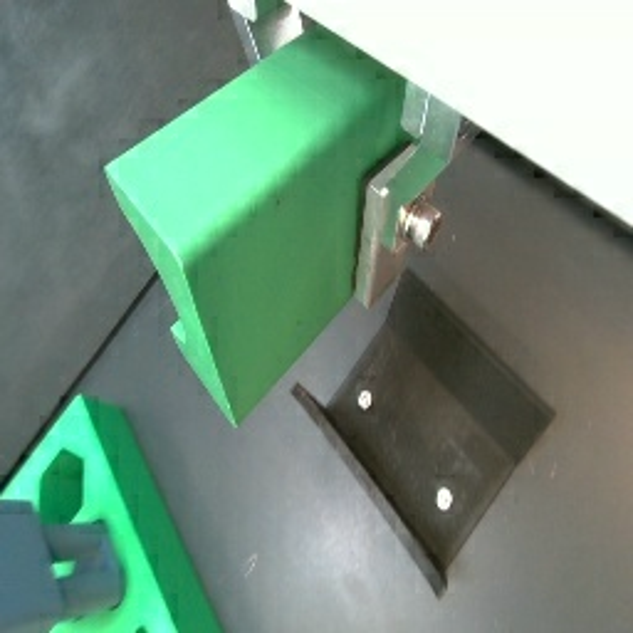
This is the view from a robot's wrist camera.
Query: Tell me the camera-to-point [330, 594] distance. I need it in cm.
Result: The estimated depth of point [330, 594] from the camera is 28.0 cm.
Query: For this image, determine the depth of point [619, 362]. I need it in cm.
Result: From where the picture was taken, point [619, 362] is about 26.1 cm away.
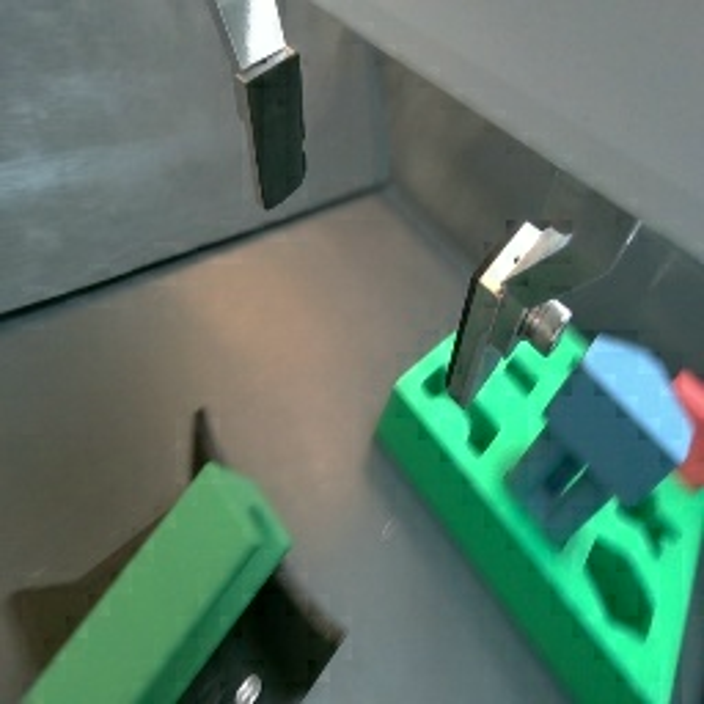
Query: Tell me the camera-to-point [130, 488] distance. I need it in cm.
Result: The estimated depth of point [130, 488] from the camera is 28.1 cm.
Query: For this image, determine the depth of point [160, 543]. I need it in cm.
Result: From where the picture was taken, point [160, 543] is about 17.8 cm away.
